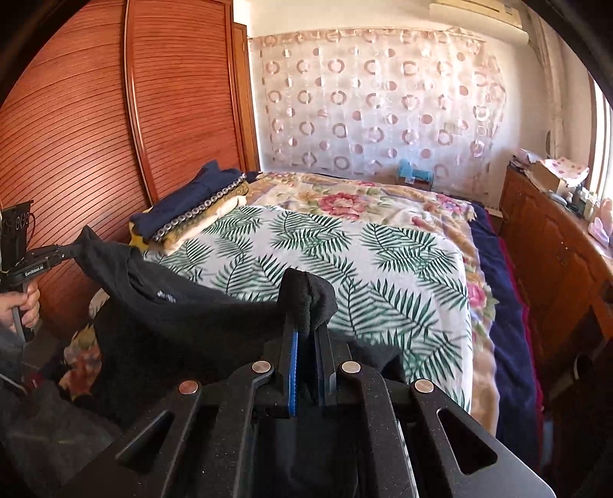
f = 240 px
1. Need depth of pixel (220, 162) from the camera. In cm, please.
about 113.8 cm
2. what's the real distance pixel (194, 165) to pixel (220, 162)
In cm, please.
about 18.5 cm
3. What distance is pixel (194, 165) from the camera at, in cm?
about 98.2 cm
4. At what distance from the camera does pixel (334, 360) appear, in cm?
about 8.2 cm
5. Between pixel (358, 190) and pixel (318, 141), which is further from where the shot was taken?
pixel (318, 141)
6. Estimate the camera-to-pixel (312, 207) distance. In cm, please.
about 108.1 cm
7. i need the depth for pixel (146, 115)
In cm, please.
about 65.4 cm
